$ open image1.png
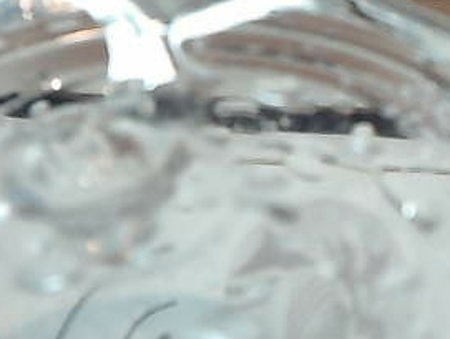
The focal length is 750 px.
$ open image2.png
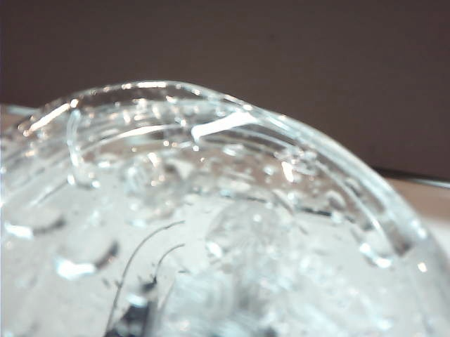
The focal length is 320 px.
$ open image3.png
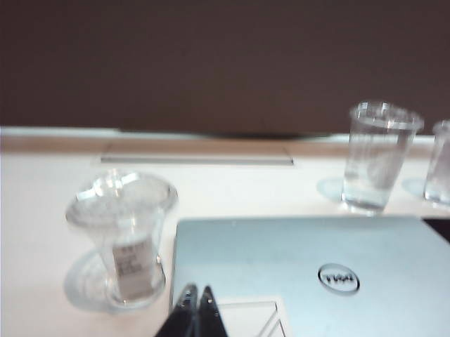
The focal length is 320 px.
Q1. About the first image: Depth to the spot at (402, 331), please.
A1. 18.3 centimetres.

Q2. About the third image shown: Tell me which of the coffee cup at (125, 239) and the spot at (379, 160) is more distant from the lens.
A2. Probably the spot at (379, 160).

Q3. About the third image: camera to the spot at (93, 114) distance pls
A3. The camera is 69.0 centimetres from the spot at (93, 114).

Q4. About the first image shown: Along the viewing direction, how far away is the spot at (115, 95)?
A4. Approximately 25.2 centimetres.

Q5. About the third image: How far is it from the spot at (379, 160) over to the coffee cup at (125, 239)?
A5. Close to 34.6 centimetres.

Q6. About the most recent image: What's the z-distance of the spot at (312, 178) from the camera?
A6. Around 57.9 centimetres.

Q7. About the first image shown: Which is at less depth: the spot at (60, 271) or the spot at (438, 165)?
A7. The spot at (60, 271).

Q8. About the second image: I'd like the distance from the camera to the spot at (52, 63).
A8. Roughly 51.4 centimetres from the viewpoint.

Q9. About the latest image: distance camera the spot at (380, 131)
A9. Close to 41.7 centimetres.

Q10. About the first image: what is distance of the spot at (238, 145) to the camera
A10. I'd estimate 23.8 centimetres.

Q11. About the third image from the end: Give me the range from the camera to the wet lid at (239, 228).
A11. Roughly 21.0 centimetres.

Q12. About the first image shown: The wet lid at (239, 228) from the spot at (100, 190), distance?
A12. About 4.2 centimetres, straight-line.

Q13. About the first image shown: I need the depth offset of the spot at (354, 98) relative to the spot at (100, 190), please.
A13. Around 4.0 centimetres deeper.

